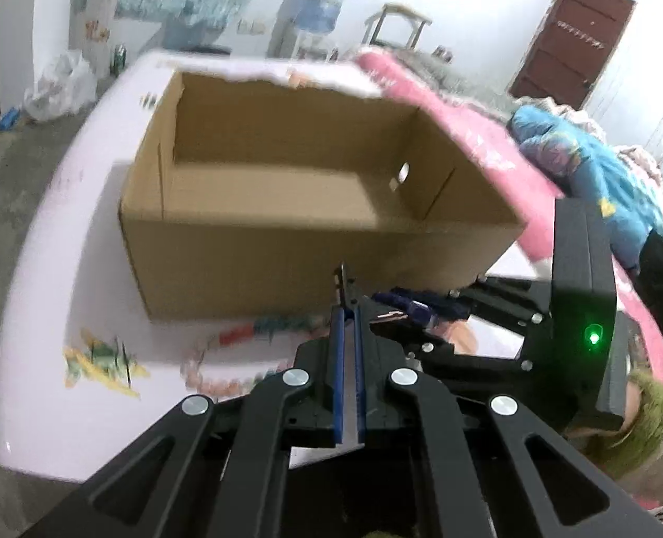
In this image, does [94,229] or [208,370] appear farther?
[94,229]

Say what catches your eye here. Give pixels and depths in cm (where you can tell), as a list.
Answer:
- pink bed cover (478, 139): 57.1 cm
- fuzzy green cuff (645, 406)
- open cardboard box (295, 197): 33.9 cm
- pale worktop (86, 228): 23.1 cm

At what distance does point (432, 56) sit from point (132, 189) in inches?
37.97

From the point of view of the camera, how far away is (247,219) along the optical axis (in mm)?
156

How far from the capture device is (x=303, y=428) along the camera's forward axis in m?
0.069

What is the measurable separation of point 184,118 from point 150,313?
0.221 meters

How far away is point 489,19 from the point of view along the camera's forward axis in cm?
179.3

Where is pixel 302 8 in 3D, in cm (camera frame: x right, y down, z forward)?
(-20.1, -152.7, 142.5)

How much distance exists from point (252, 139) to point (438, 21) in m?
2.375

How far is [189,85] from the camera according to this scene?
10.63 inches

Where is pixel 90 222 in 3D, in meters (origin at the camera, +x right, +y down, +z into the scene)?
(-0.228, -0.037, 0.237)

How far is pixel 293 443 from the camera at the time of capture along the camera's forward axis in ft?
0.233

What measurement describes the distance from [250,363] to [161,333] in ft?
0.225

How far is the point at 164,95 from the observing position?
204 millimetres

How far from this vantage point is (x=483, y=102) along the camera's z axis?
0.780 metres

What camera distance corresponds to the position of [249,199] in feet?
1.039

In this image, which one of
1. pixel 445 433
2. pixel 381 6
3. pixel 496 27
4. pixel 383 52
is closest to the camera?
pixel 445 433

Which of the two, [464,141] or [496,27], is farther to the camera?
[496,27]
